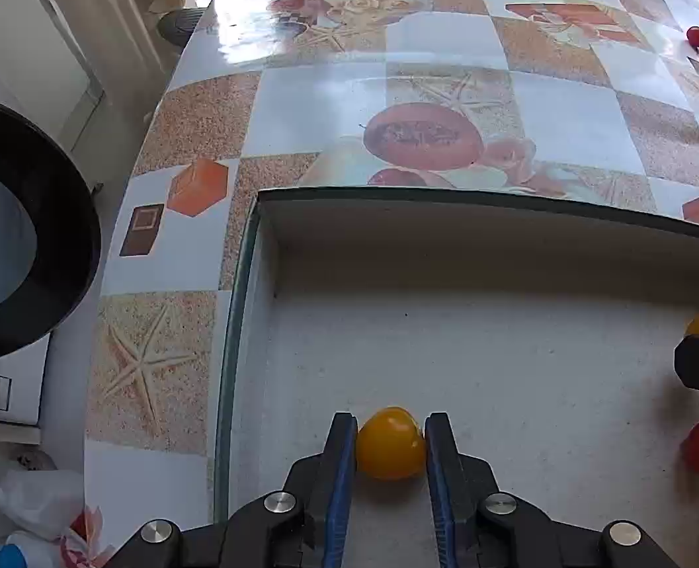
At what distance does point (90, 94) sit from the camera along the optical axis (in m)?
0.987

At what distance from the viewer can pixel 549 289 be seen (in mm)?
140

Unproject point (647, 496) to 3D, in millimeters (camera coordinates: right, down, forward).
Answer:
(111, 78, 107)

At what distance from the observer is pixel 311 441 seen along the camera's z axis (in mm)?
129

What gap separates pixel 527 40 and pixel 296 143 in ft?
0.507

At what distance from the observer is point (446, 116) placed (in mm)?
177

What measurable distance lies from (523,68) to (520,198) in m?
0.121

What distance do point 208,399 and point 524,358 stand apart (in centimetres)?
11.5

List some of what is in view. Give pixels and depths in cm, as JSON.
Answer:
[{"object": "tray", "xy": [520, 279], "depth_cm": 14.3}]

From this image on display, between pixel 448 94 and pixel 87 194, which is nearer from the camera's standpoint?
pixel 448 94

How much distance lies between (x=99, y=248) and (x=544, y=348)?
48.4cm

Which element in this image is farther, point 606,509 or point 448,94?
point 448,94

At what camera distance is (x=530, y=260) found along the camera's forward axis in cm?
14.3

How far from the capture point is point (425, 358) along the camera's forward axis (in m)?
0.135

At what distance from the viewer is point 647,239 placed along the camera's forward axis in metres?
0.123

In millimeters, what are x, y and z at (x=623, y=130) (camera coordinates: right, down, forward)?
(142, -86, 170)

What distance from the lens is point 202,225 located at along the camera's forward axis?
6.49 inches

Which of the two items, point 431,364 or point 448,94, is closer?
point 431,364
